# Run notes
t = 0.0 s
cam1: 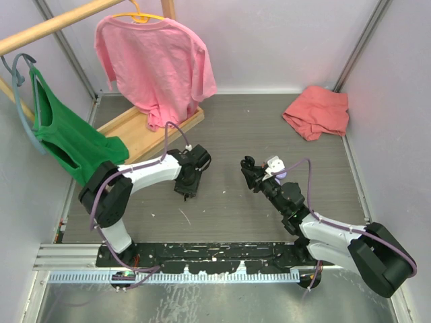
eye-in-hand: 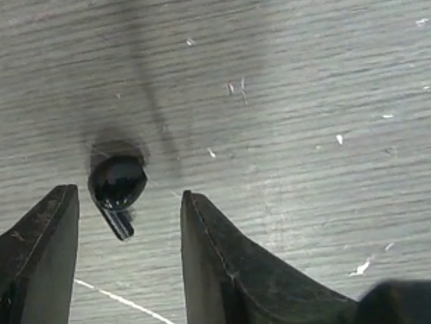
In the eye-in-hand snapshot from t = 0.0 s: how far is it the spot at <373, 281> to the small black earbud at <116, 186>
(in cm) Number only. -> 9.7
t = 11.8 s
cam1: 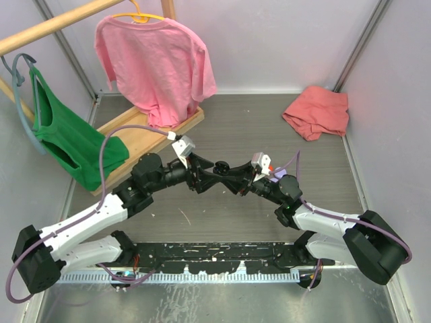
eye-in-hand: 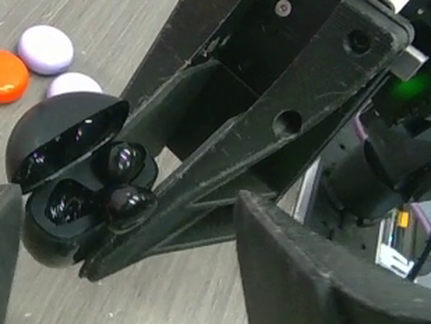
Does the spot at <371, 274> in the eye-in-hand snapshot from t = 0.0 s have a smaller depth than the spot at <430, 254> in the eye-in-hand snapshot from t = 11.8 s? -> yes
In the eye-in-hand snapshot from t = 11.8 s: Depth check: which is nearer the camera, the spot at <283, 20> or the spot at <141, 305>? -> spot at <283, 20>
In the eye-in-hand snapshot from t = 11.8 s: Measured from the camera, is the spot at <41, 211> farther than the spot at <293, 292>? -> yes
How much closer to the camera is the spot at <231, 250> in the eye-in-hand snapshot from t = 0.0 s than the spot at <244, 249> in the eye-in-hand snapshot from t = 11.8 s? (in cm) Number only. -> 4.0
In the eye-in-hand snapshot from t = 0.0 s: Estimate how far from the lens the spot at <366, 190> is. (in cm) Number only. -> 16.7
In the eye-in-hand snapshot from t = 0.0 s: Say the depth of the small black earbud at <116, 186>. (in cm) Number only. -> 15.3
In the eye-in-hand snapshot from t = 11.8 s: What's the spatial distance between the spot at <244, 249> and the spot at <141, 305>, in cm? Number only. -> 27.8
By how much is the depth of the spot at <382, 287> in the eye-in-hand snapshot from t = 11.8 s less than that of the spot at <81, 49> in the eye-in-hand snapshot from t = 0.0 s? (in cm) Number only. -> 4.4
